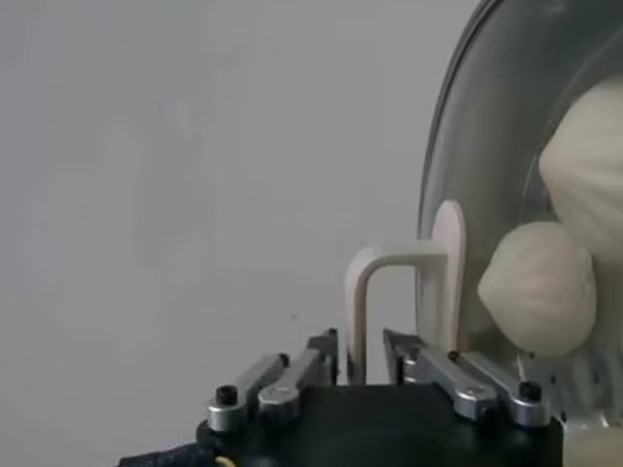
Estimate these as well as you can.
the spot at <577, 400>/the spot at <287, 211> closer to camera: spot at <577, 400>
the small baozi at <537, 287> z distance from camera (millimetres): 232
